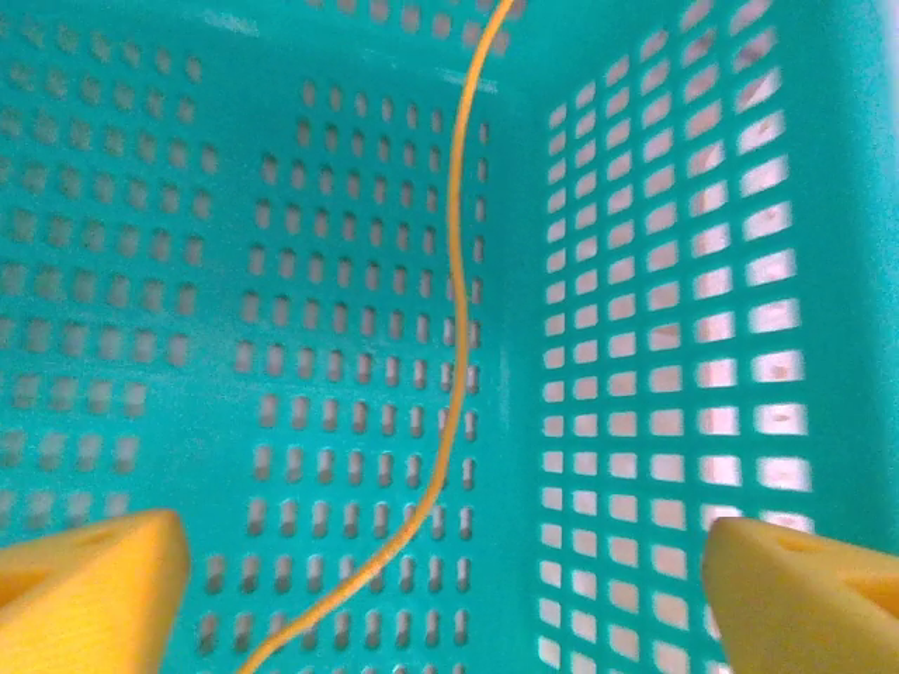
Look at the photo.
The straight-line distance between the gripper tips and the teal basket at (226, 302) is ten centimetres.
